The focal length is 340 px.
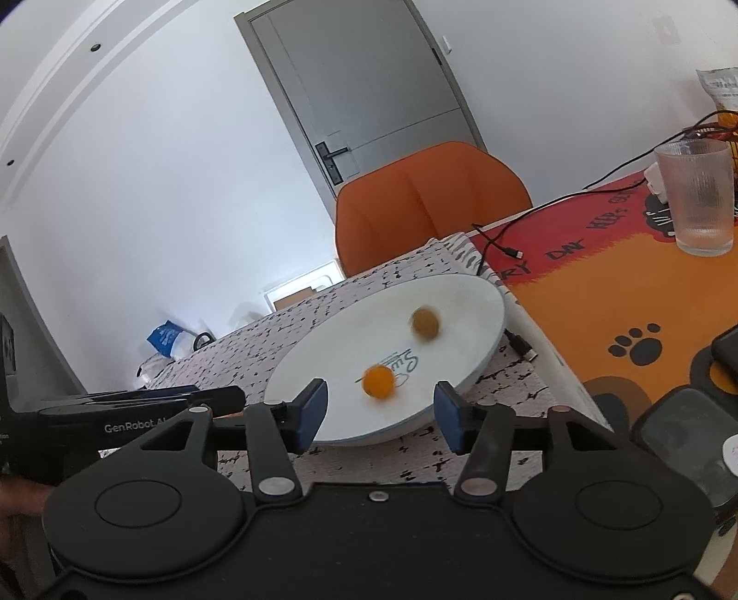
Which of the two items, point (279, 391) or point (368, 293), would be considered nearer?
point (279, 391)

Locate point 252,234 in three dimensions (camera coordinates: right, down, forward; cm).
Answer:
(-68.9, -38.2, 176.9)

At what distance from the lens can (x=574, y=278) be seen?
297mm

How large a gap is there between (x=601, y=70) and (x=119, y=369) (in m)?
3.138

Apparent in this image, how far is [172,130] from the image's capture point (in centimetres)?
150.8

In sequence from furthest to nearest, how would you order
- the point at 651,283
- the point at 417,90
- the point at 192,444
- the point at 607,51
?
the point at 417,90 > the point at 607,51 > the point at 651,283 > the point at 192,444

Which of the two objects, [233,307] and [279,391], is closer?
[279,391]

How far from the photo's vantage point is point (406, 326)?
0.327m

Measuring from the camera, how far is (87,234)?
167.3 centimetres

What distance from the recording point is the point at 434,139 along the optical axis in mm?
1596

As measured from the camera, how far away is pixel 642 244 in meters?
0.282

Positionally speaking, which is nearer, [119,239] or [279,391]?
[279,391]

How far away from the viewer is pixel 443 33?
48.76 inches

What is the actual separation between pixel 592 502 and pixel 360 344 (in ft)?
0.961

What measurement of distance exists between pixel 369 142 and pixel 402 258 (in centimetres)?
127.8

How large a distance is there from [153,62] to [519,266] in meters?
2.249

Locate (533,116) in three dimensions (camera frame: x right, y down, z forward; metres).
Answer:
(0.535, -0.652, 0.976)

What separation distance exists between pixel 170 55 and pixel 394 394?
2.216 m

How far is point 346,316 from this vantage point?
0.353 metres

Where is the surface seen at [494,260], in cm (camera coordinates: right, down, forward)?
(14.3, -5.5, 41.1)

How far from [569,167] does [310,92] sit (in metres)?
1.284

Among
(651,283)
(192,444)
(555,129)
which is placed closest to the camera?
(192,444)

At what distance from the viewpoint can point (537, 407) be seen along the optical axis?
181 millimetres
